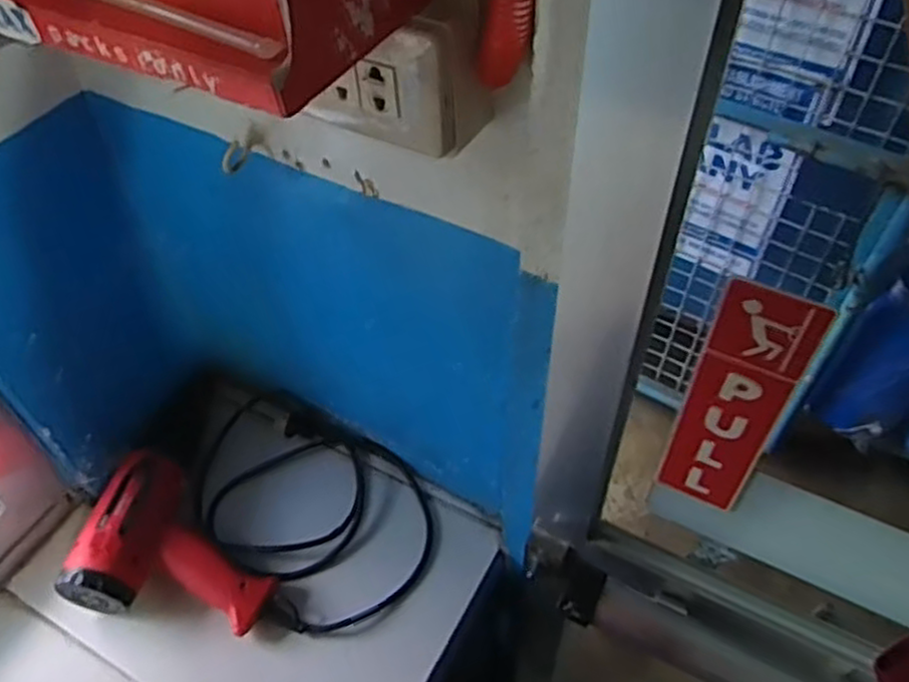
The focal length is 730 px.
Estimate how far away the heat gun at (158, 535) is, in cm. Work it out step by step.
Edges: (92, 509), (266, 604)
Real size ≈ 19.6 cm
Apparent size = √((266 - 92)² + (604 - 509)²) = 198 px
Depth = focal length · real size / apparent size = 730 · 19.6 / 198 = 72.3 cm
